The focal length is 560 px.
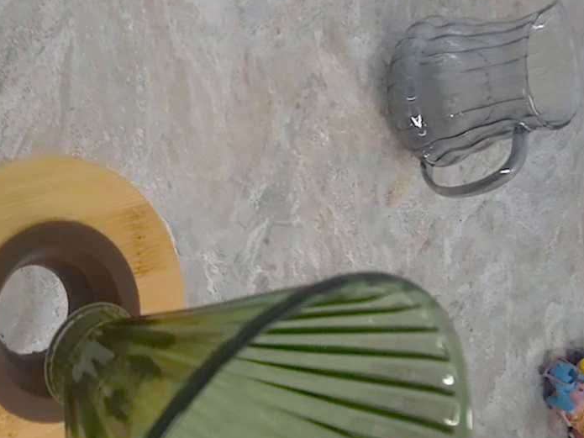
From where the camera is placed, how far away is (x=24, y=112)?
0.276 meters

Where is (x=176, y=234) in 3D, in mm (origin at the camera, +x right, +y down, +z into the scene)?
(-72, 10, 350)

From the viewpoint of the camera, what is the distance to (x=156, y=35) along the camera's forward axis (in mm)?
340

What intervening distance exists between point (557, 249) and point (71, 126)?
1.796 feet

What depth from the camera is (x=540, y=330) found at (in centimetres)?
67.2

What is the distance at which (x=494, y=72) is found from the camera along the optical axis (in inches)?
17.75

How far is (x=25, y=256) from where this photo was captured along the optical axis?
0.158m

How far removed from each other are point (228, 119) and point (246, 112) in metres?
0.016

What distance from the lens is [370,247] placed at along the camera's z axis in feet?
1.595

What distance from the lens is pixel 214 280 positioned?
1.223 ft

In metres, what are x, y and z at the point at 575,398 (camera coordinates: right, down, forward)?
(0.243, 0.156, 0.658)

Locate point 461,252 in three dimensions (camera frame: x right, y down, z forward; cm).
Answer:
(13.3, 2.7, 57.6)

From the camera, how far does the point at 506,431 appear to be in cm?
62.7

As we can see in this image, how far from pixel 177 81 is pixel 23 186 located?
8.08 inches

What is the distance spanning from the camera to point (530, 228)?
2.167 feet

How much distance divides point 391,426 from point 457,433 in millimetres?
12
